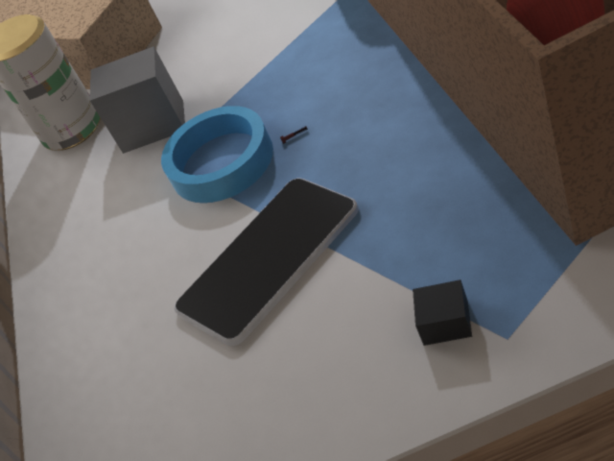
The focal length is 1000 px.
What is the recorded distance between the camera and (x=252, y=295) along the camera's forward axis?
75.9 centimetres

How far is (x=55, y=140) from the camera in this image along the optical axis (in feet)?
3.186

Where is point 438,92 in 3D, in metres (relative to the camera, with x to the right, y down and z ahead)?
(0.114, -0.119, 0.860)

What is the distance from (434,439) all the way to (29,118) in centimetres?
53.0

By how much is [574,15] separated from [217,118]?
329 millimetres

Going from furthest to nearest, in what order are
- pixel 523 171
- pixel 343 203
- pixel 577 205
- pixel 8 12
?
pixel 8 12, pixel 343 203, pixel 523 171, pixel 577 205

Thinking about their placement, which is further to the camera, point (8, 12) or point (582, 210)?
point (8, 12)

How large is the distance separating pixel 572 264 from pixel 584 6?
0.197 m

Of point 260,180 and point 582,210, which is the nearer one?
point 582,210

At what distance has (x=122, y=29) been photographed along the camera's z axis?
1.028 metres

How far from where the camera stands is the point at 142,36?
3.462 feet

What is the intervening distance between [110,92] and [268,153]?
0.518ft

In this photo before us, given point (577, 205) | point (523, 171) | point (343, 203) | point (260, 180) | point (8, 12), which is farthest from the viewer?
point (8, 12)

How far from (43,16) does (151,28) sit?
11.1 centimetres

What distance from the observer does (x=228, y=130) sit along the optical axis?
0.913 metres

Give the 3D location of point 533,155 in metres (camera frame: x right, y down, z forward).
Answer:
(0.157, -0.052, 0.691)

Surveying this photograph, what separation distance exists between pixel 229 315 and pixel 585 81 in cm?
31.2

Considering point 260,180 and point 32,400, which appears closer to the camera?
point 32,400

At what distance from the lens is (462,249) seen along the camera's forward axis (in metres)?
0.733

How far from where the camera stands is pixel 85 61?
1.006m

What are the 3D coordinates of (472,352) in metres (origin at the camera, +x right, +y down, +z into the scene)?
(0.111, 0.082, 0.670)

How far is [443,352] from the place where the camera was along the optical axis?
0.678 metres

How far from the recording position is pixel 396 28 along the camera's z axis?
3.021ft
